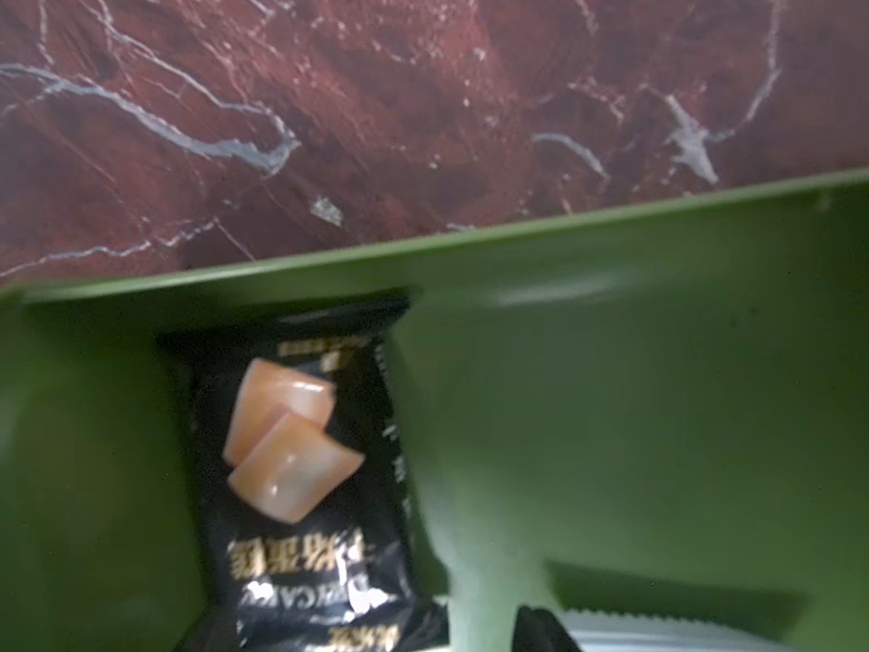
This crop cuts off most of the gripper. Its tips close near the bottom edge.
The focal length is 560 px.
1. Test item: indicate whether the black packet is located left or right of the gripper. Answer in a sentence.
In this image, the black packet sits on the gripper's left.
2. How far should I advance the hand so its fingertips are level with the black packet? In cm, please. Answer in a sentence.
The fingertips would come level with the black packet after a forward move of 1.7 cm.
